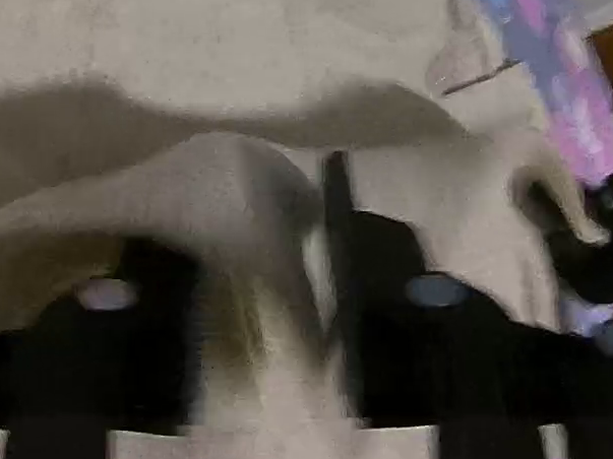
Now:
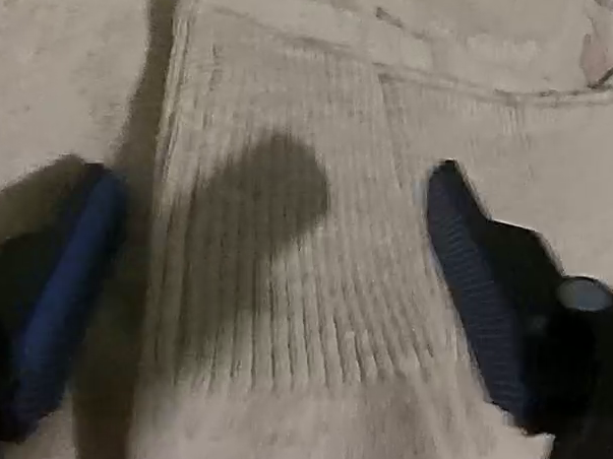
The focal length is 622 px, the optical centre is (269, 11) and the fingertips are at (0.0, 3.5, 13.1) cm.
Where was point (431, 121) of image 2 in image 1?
[276, 65]
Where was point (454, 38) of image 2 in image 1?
[309, 5]
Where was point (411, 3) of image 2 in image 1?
out of view
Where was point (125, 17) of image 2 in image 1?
out of view
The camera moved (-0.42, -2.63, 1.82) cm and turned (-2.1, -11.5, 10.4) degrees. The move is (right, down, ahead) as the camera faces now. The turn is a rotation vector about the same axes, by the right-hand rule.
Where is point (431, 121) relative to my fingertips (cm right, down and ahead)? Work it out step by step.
Same point in image 1: (276, 65)
Lens distortion: small
Corrected for the turn = (276, 65) rotated by (2.1, 11.5, -10.4) degrees = (410, 29)
Shift in y = 29 - 121 = -92 px
Pixels from centre = 29 - 11 = 18 px
Depth = (focal length * move down - pixels from centre * move ahead) / shift = (622 * (-2.63) - 18 * 1.82) / (-92) = (-1635.86 - 32.76) / (-92) = -1668.62 / (-92) = 18.1 cm
Right of the camera ≈ 4.9 cm
Down from the camera ≈ 3.3 cm
From the fingertips = (right, down, depth) - fingertips = (4.9, 3.3, 18.1) - (0.0, 3.5, 13.1) = (4.9, -0.2, 5.0) cm
Between the fingers? no
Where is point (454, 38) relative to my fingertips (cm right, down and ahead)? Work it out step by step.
Same point in image 1: (309, 5)
Lens distortion: small
Corrected for the turn = (309, 5) rotated by (2.1, 11.5, -10.4) degrees = (433, -37)
Shift in y = -37 - 38 = -75 px
Pixels from centre = -37 - 11 = -48 px
Depth = (focal length * move down - pixels from centre * move ahead) / shift = (622 * (-2.63) - (-48) * 1.82) / (-75) = (-1635.86 - (-87.36)) / (-75) = -1548.5 / (-75) = 20.6 cm
Right of the camera ≈ 6.4 cm
Down from the camera ≈ 0.9 cm
From the fingertips = (right, down, depth) - fingertips = (6.4, 0.9, 20.6) - (0.0, 3.5, 13.1) = (6.4, -2.6, 7.5) cm
Between the fingers? no
